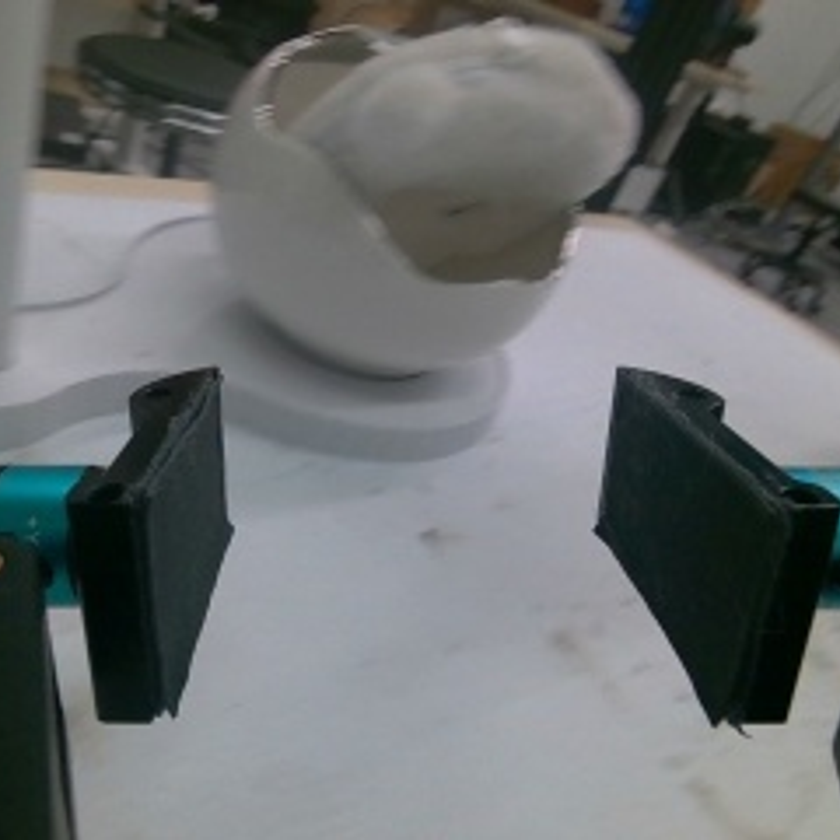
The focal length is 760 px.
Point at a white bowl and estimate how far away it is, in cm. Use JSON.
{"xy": [397, 264], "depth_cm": 23.3}
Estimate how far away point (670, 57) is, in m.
1.332
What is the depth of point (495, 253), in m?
0.288
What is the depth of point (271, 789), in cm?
16.3
